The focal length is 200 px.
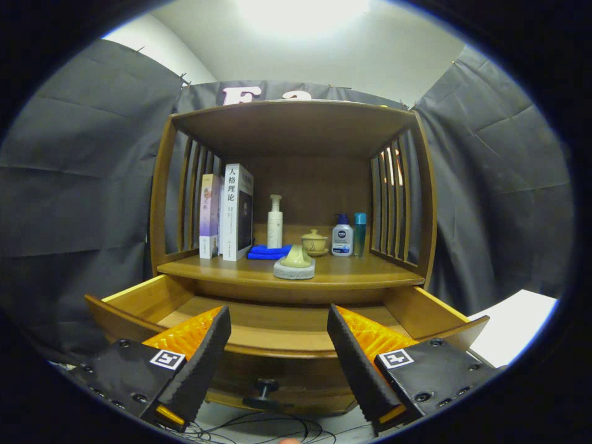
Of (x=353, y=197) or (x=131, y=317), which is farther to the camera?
(x=353, y=197)

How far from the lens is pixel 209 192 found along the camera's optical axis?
465 mm

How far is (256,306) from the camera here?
0.405m

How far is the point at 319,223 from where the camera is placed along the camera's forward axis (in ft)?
2.189

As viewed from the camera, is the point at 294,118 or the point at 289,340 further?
the point at 294,118

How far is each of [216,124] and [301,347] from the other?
558 millimetres

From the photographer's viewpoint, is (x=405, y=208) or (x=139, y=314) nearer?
(x=139, y=314)

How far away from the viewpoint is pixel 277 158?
0.683 meters

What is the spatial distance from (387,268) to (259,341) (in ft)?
1.015

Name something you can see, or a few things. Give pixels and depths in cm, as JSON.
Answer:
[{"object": "small lidded cup", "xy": [314, 242], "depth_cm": 54.6}, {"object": "white pump bottle", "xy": [275, 222], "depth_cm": 56.9}, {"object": "blue folded cloth", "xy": [266, 250], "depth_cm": 50.6}, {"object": "countertop", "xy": [228, 268], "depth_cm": 38.2}]

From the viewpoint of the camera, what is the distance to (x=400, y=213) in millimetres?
442

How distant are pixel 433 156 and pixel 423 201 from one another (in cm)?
109.1

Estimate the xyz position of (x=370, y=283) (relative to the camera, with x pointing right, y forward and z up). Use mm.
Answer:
(127, 308, -117)

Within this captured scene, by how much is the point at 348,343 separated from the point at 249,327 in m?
0.288

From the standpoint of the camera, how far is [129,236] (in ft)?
2.224

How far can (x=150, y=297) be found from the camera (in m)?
0.270

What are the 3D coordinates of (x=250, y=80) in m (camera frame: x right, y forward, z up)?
(-0.355, 1.278, 1.397)

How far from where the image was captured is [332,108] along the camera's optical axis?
349mm
